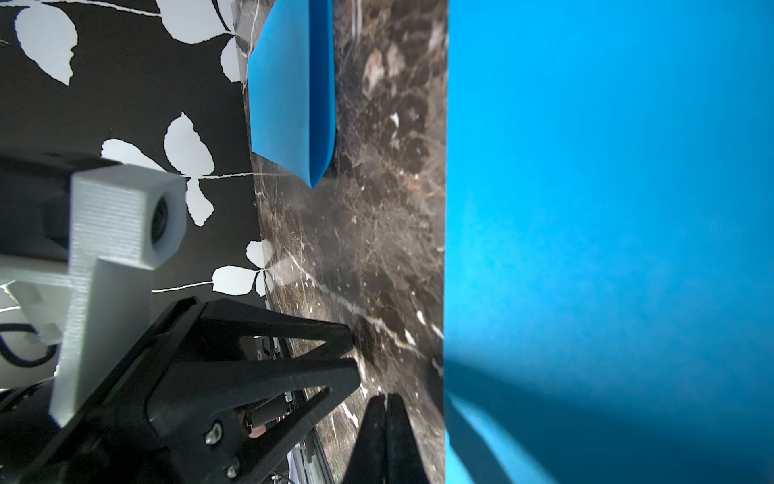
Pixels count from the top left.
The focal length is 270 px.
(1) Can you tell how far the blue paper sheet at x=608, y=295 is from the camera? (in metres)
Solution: Around 0.046 meters.
